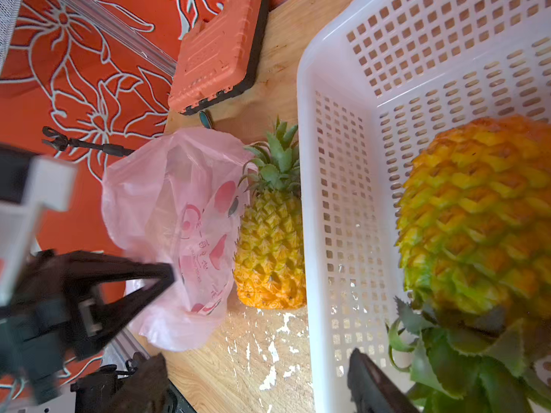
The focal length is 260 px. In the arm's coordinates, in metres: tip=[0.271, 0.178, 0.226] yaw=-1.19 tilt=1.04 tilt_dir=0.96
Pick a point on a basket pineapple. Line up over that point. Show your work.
Basket pineapple: at (495, 221)
Going straight down, the gripper lands at: (413, 341)
Error right in the picture ≈ 0.077 m
Error up in the picture ≈ 0.063 m
Picture right, in the arm's axes = (cos(yaw), sin(yaw)) = (cos(-1.19), sin(-1.19)) = (0.372, -0.928)
Picture up, in the arm's axes = (-sin(yaw), cos(yaw)) = (0.928, 0.372)
Move = error right · picture right + error up · picture up = 0.077 · (0.372, -0.928) + 0.063 · (0.928, 0.372) = (0.087, -0.048) m
Target = tip + move = (0.271, 0.178) + (0.087, -0.048) = (0.358, 0.130) m
Length of the move = √(0.087² + (-0.048)²) = 0.099 m
Lined up before moving (within 0.02 m)? 0.099 ≥ 0.02, so no
